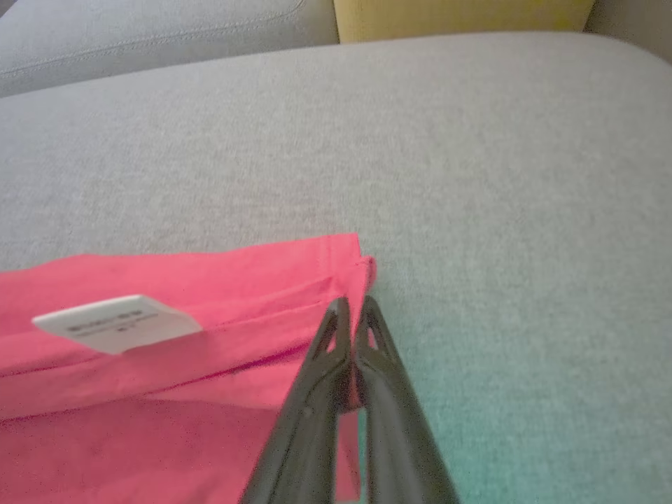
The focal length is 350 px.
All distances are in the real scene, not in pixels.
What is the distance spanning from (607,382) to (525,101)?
7.51 inches

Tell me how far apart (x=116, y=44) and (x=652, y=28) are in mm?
633

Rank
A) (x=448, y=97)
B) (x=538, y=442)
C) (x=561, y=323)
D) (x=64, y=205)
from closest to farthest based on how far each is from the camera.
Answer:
(x=538, y=442) < (x=561, y=323) < (x=64, y=205) < (x=448, y=97)

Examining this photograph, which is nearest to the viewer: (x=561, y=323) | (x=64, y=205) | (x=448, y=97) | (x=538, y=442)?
(x=538, y=442)

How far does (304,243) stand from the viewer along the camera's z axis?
0.164 metres

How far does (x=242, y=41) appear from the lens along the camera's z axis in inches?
18.53

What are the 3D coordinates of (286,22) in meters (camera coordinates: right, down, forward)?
(-0.064, -0.301, 0.476)

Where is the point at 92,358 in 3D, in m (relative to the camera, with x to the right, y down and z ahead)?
(-0.094, 0.041, 0.132)

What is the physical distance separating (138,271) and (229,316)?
0.199ft

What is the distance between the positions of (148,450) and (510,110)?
0.274 meters

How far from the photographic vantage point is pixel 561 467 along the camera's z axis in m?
0.117

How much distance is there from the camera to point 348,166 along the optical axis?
0.211 m

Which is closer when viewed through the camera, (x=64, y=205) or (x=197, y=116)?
(x=64, y=205)

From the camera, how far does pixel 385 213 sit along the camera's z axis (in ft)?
0.618

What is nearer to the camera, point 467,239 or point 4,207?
point 467,239

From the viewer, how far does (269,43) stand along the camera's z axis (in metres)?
0.476

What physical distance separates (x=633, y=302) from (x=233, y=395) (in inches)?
6.97

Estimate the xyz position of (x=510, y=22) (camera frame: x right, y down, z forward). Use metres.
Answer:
(0.206, -0.270, 0.412)

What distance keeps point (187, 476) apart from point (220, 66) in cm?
32.1

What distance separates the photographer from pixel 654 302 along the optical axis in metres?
0.147

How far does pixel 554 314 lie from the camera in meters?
0.149

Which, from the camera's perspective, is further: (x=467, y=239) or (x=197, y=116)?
(x=197, y=116)

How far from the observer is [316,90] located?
26.7 cm
